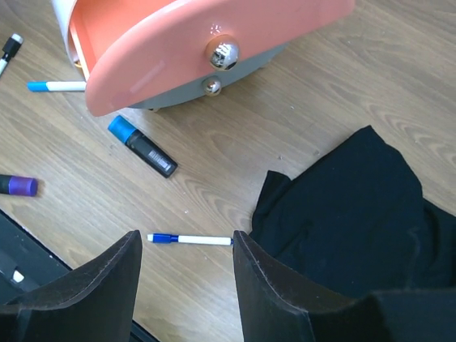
Looking at the image, how far left or right of the fingertips is the purple-capped highlighter (centimetres)? A rough figure will do.
Left: 25 centimeters
Distance between end-effector fingertips and the black cloth seen at 352,225 (centimetres)? A rough figure will do.
30 centimeters
What about the shiny round knob seen at 223,51, within 9.2 centimeters of the jaw tips?
No
